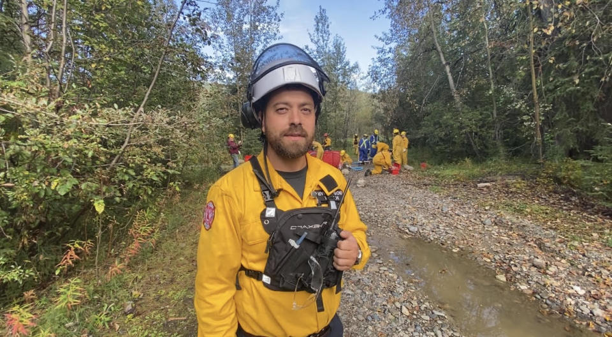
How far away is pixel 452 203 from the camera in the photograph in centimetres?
814

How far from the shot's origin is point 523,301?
3.84 m

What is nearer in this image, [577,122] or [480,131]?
[577,122]

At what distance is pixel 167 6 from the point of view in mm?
6293

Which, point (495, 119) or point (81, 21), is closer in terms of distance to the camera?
point (81, 21)

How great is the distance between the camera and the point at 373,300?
3.90 m

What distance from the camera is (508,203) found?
732 cm

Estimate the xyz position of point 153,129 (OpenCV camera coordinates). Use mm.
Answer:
(-2379, -601, 3930)

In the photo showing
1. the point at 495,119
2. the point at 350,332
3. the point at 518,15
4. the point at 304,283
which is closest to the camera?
the point at 304,283

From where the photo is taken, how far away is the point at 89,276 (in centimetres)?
400

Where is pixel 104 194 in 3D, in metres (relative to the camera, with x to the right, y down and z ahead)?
(-2.91, 0.38, 3.65)

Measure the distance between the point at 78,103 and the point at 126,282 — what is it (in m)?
2.89

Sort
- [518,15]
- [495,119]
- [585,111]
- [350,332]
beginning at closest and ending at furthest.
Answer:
1. [350,332]
2. [585,111]
3. [518,15]
4. [495,119]

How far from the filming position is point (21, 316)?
2.92m

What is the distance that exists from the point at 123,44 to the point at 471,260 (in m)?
8.25

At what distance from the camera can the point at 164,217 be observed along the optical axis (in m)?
6.38

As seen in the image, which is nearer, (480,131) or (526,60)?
(526,60)

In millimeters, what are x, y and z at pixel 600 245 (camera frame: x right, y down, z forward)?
(5769, 1506, 4945)

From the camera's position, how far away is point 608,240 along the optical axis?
16.5ft

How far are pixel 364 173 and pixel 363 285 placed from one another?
33.1ft

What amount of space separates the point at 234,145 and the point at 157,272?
9.23 m

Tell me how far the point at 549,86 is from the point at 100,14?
12443mm

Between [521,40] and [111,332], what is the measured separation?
1361 centimetres
